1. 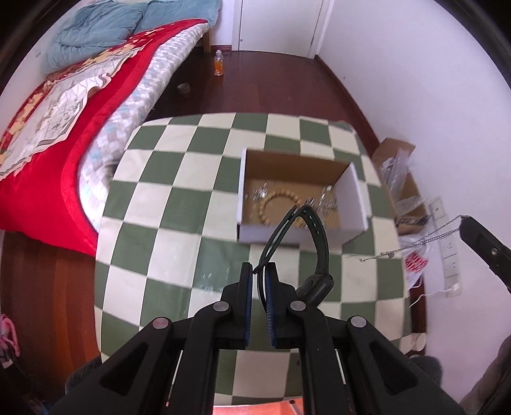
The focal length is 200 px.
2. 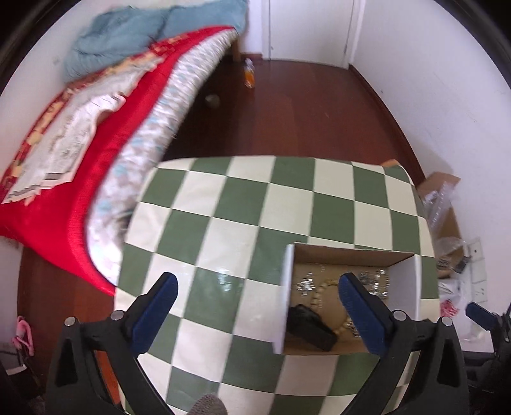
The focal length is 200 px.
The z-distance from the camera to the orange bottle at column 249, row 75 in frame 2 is 1.179 m.
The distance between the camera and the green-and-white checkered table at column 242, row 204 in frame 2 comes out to 0.311 m.
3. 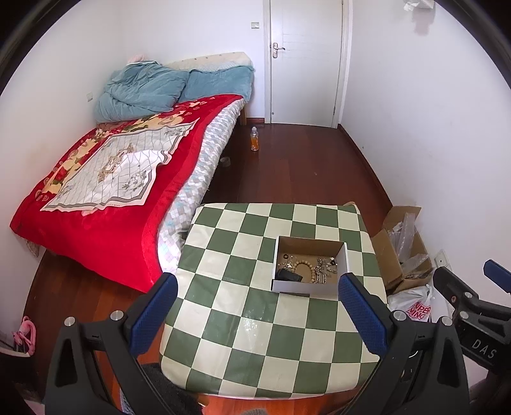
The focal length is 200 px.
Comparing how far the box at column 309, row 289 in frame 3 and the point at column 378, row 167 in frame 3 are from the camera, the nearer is the box at column 309, row 289 in frame 3.
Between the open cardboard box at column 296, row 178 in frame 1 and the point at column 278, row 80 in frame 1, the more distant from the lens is the point at column 278, row 80 in frame 1.
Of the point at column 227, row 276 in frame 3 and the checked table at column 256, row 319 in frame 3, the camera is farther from the point at column 227, row 276 in frame 3.
